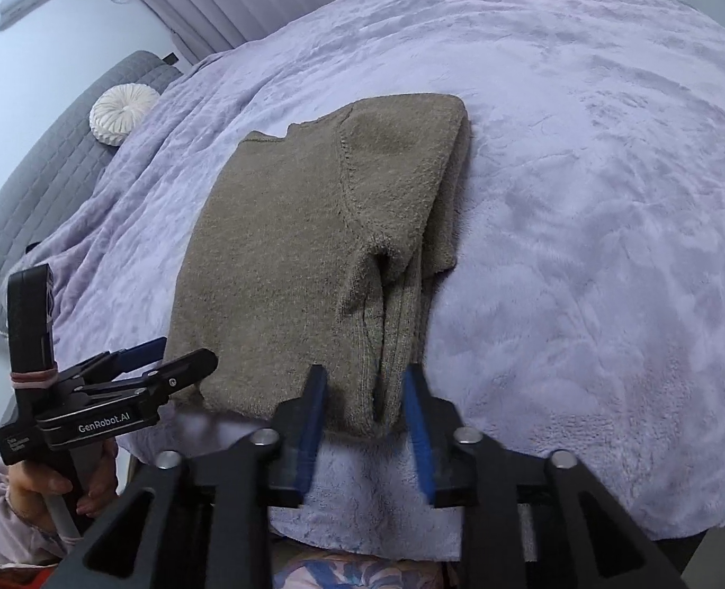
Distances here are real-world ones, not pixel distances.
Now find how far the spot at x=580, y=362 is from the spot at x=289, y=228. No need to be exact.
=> 0.18m
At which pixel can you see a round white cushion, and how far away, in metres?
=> x=122, y=117, 0.96m
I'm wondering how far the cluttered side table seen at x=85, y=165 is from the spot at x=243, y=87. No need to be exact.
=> No cluttered side table in view, so I can't say.
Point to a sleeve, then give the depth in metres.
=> x=399, y=180, 0.17m
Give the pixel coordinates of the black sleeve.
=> I can't spot any black sleeve.
